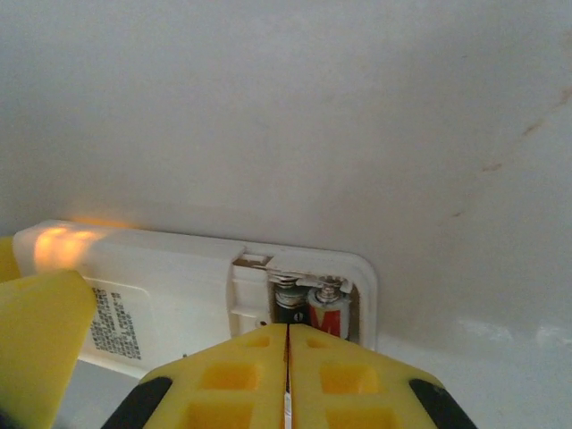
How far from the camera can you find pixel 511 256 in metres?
0.076

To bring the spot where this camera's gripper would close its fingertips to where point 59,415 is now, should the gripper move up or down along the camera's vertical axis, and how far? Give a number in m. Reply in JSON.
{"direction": "down", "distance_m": 0.079}

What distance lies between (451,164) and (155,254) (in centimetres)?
8.0

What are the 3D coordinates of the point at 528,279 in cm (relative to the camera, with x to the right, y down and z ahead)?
(5.3, 1.4, 7.6)

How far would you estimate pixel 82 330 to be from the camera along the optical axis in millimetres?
101

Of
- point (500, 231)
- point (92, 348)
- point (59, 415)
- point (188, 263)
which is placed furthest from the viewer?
point (59, 415)

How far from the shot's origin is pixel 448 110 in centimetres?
7.2

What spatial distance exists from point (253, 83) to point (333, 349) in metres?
0.065

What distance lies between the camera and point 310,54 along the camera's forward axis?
7.9 cm

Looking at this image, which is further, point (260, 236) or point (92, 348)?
point (92, 348)

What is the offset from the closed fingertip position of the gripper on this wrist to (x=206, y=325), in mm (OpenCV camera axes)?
(-23, -3, 3)

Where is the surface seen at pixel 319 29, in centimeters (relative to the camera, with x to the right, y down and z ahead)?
(0.8, -4.1, 7.7)

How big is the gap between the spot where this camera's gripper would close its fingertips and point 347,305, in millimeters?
19

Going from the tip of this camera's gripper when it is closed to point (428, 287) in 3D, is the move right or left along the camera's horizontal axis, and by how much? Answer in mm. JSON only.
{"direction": "right", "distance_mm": 34}

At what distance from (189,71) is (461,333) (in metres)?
0.097

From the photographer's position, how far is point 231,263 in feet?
0.302

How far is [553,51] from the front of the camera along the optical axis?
0.205 ft

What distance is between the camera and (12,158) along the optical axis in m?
0.137

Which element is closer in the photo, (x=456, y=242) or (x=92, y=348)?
(x=456, y=242)

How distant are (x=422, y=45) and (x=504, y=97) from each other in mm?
19

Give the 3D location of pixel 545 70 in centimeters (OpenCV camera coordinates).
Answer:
(4.8, -2.6, 6.4)

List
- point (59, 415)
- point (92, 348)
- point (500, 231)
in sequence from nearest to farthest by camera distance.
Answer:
point (500, 231) → point (92, 348) → point (59, 415)

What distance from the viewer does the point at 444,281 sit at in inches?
3.30

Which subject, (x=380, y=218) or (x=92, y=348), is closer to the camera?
(x=380, y=218)

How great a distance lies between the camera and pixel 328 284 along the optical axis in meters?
0.086

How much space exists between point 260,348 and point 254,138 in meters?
0.051

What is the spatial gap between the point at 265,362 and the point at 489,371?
0.190 ft
